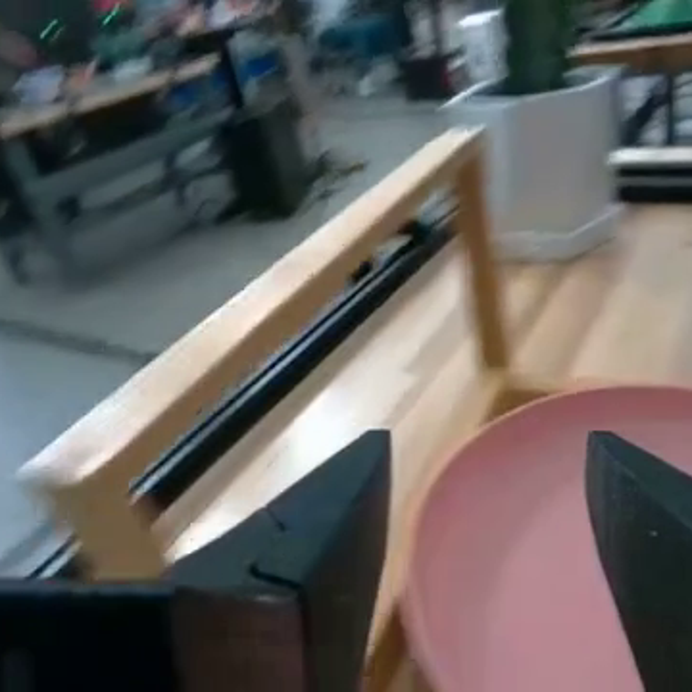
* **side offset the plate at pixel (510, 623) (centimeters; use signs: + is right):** 1.6
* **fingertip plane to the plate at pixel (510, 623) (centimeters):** 9.2
